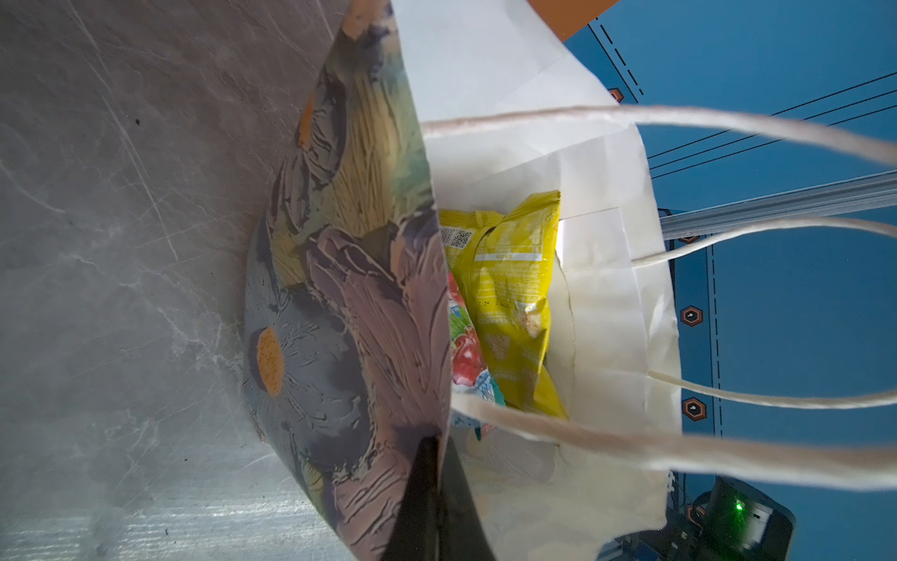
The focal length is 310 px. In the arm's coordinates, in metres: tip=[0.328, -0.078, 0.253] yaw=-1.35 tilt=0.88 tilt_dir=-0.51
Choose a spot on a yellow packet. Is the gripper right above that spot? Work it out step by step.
Yellow packet: pixel (500, 250)
Going straight down, the gripper lands at: (270, 370)
Offset right in the picture ≈ 0.095 m
Offset up in the picture ≈ 0.082 m
Picture right, in the arm's axes = (cos(yaw), sin(yaw)) = (cos(-1.35), sin(-1.35)) = (0.219, -0.976)
Picture up, in the arm's axes = (-sin(yaw), cos(yaw)) = (0.976, 0.219)
Move = offset right × picture right + offset up × picture up = 0.095 × (0.219, -0.976) + 0.082 × (0.976, 0.219) = (0.101, -0.075) m
Target = tip + move = (0.328, -0.078) + (0.101, -0.075) = (0.429, -0.153) m
Distance to move = √(0.101² + (-0.075)²) = 0.126 m
Lined up (within 0.02 m)? 0.126 ≥ 0.02, so no
